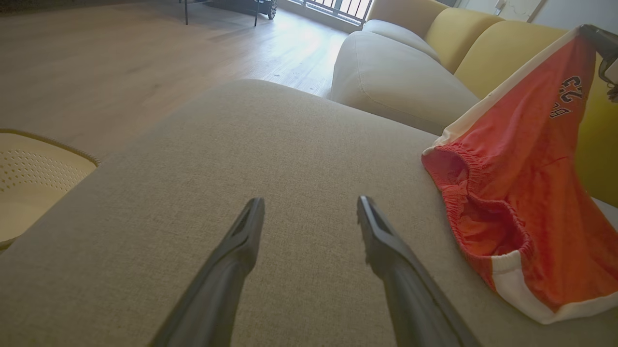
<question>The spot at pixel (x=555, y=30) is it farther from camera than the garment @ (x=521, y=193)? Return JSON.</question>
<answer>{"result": true}</answer>
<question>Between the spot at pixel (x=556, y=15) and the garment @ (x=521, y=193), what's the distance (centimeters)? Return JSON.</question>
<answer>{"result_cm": 165.5}</answer>
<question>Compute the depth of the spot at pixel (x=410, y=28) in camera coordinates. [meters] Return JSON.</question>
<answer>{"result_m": 2.136}</answer>
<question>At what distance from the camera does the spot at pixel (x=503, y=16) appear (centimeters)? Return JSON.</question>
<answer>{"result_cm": 158.0}</answer>
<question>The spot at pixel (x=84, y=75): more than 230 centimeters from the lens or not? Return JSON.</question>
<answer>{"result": false}</answer>
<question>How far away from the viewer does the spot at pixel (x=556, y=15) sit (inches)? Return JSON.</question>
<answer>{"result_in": 45.3}</answer>
